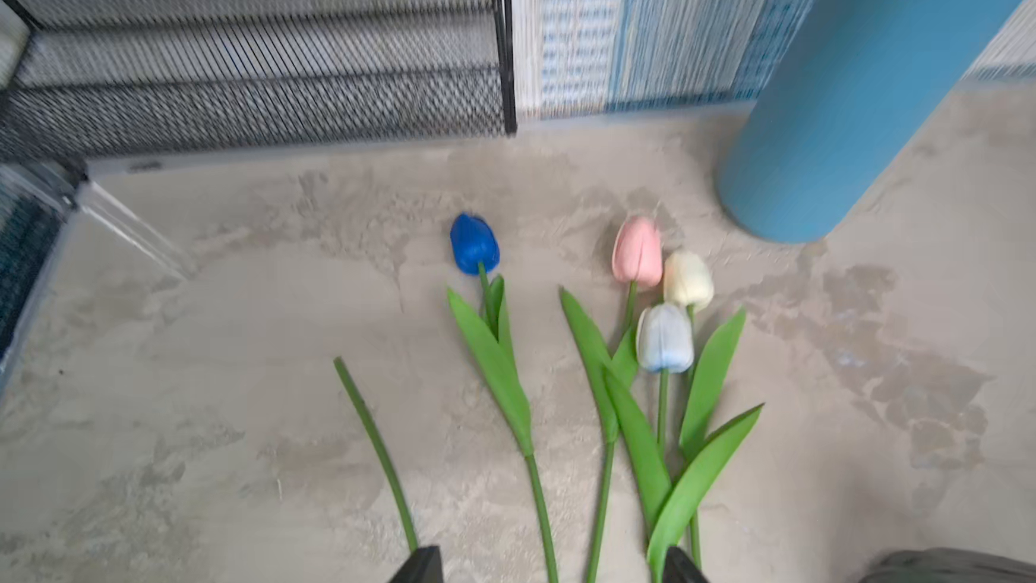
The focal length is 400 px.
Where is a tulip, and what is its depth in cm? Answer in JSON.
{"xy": [635, 260], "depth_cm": 27.7}
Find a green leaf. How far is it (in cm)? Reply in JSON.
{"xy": [719, 352], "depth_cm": 26.8}
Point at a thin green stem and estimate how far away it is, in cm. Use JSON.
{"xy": [532, 468], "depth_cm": 24.5}
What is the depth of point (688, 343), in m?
0.252
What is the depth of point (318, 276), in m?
0.302
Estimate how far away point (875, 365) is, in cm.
28.1
